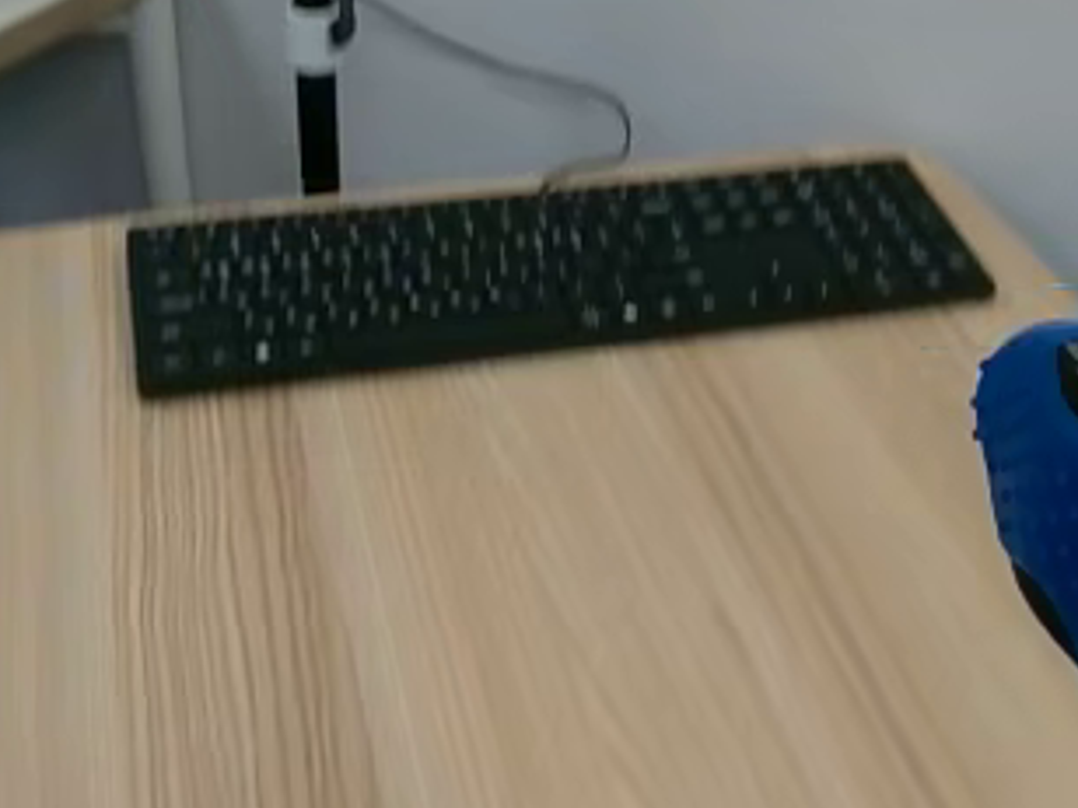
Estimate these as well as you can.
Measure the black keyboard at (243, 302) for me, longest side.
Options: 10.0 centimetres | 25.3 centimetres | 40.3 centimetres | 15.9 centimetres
40.3 centimetres

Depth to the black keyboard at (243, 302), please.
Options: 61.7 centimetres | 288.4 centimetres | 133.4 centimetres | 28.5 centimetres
61.7 centimetres

